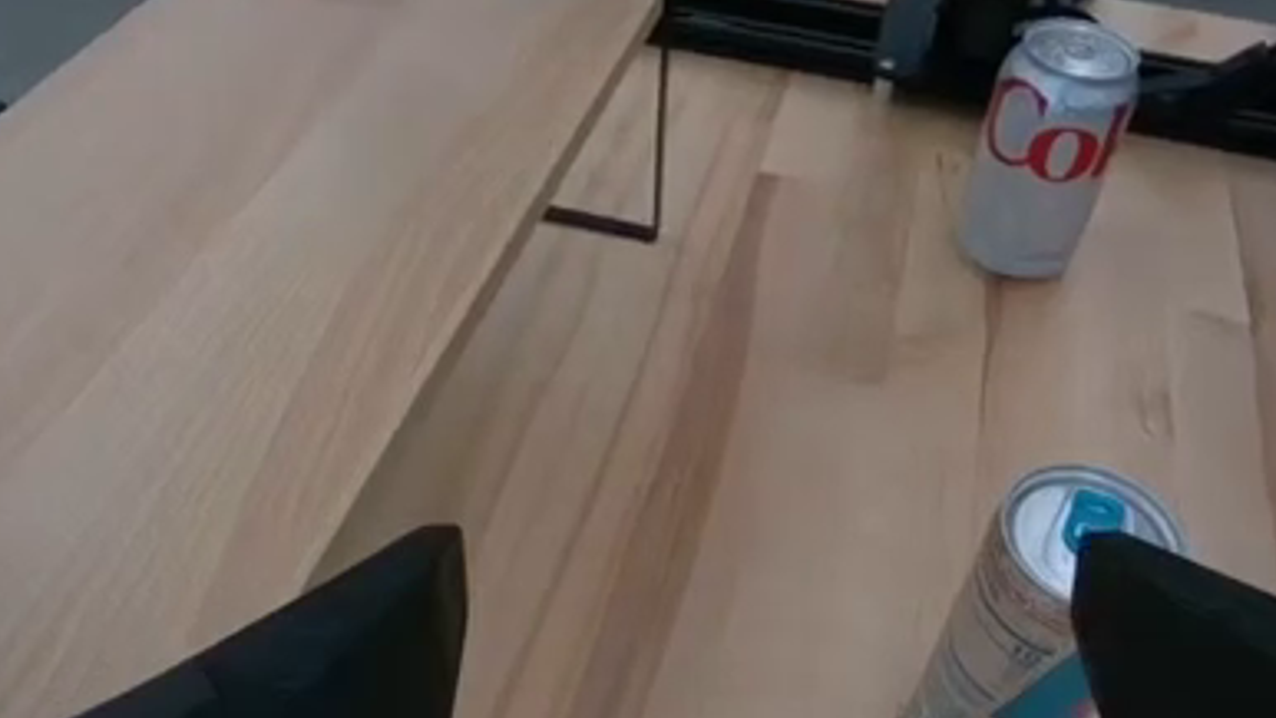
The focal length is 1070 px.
I'm about to grab the Coke can at x=1066, y=81. How wide is it?
1) 6 cm
2) 4 cm
3) 1 cm
4) 2 cm
1)
For this image, determine the depth of the Coke can at x=1066, y=81.
1) 26 cm
2) 49 cm
3) 13 cm
2)
The Coke can at x=1066, y=81, length end to end?
1) 22 cm
2) 13 cm
2)
